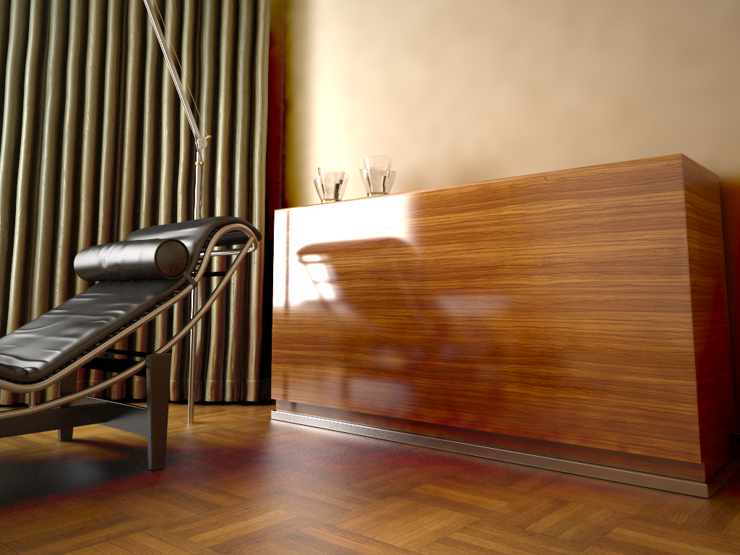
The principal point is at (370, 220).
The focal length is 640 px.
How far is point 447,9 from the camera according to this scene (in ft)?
9.34

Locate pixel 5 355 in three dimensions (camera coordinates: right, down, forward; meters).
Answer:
(-1.09, 0.41, 1.91)

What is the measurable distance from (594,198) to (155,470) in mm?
1530

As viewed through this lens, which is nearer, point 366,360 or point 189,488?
point 189,488

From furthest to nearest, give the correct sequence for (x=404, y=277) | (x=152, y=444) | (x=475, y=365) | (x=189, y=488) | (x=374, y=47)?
(x=374, y=47) > (x=404, y=277) > (x=475, y=365) > (x=152, y=444) > (x=189, y=488)

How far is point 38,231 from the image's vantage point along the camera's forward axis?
3113 mm

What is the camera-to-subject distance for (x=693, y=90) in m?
2.14

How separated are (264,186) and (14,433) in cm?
165

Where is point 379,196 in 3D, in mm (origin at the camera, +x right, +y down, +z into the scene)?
(37, -91, 2422)

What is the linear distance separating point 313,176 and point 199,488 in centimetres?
186

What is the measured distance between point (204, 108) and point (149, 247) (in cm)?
141

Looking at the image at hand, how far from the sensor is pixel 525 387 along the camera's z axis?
1.96 m

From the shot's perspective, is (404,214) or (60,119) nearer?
(404,214)

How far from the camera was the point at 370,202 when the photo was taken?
2.45 m

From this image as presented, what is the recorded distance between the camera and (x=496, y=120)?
103 inches

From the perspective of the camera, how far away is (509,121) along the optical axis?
259 centimetres

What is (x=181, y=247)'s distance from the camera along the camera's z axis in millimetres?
2069

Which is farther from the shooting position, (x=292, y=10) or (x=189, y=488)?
(x=292, y=10)

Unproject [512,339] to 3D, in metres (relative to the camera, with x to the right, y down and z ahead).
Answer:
(0.45, 0.38, 2.01)

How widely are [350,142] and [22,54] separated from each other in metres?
1.73

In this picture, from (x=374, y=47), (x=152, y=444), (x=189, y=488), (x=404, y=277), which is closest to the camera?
(x=189, y=488)

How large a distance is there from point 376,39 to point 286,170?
855mm

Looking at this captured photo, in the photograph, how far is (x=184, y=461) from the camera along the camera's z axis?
6.58 feet
